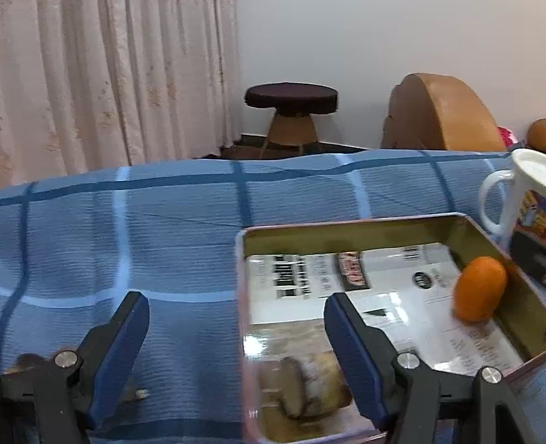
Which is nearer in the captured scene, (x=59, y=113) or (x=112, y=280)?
(x=112, y=280)

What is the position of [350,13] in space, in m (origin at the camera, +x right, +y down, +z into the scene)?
(0.630, -1.527, 1.898)

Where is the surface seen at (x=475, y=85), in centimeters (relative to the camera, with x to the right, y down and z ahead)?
(161.3, -102.8, 188.5)

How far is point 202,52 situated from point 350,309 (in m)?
2.086

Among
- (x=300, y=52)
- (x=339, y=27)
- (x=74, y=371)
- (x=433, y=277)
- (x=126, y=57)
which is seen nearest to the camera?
(x=74, y=371)

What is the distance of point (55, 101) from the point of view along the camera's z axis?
90.4cm

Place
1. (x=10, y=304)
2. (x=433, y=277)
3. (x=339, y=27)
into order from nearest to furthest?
(x=10, y=304) < (x=433, y=277) < (x=339, y=27)

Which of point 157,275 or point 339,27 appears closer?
point 157,275

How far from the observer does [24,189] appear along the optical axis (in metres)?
0.239

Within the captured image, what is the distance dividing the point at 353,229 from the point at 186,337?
14.4 centimetres

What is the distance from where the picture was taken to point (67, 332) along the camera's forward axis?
18.0cm

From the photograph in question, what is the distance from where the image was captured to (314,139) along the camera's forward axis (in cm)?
210.1

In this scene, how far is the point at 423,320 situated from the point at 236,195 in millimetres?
182

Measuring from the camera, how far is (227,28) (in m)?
1.960

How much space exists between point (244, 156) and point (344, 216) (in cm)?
210.0

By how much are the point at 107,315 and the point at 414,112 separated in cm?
150.5

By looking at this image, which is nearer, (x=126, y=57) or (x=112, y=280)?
(x=112, y=280)

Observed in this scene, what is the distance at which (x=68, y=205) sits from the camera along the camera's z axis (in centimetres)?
23.6

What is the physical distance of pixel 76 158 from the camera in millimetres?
1069

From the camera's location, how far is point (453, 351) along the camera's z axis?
0.585 ft

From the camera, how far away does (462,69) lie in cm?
186.1

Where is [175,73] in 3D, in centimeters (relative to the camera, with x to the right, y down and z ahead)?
(-54.4, -86.5, 159.8)

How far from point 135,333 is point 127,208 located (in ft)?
0.572
